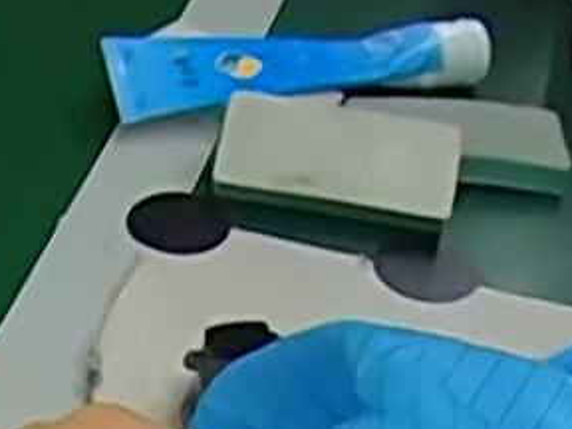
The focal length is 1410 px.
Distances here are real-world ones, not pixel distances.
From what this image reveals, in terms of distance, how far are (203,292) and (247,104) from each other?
87mm

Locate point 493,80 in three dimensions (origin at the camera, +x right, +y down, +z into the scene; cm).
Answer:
(8.7, -5.6, 59.7)

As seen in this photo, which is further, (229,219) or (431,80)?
(431,80)

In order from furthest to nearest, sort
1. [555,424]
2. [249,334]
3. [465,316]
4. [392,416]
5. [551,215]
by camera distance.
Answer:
[551,215] > [465,316] > [249,334] > [555,424] > [392,416]

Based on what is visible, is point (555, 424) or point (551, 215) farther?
point (551, 215)

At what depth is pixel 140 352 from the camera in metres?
0.46

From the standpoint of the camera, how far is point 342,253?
52.0 cm

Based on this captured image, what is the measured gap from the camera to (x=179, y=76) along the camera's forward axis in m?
0.58

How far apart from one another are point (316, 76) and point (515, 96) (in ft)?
0.27

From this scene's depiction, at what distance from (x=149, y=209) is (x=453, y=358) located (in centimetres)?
32.4

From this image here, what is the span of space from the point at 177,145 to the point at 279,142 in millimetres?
56

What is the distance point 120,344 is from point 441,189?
0.14 m

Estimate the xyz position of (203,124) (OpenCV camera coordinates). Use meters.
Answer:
(-0.034, -0.037, 0.574)

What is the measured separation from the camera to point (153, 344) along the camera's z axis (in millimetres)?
468

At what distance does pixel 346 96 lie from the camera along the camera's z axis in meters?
0.58

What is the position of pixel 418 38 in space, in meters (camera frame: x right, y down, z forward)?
(0.056, -0.074, 0.604)

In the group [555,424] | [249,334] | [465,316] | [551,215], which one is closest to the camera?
[555,424]

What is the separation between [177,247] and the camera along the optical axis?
520 mm

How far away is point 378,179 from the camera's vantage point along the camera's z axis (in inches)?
20.98

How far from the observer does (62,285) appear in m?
0.51

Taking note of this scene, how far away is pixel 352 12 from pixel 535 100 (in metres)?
0.21

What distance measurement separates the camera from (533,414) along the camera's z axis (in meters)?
0.23

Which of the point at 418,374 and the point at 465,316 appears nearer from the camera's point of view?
the point at 418,374
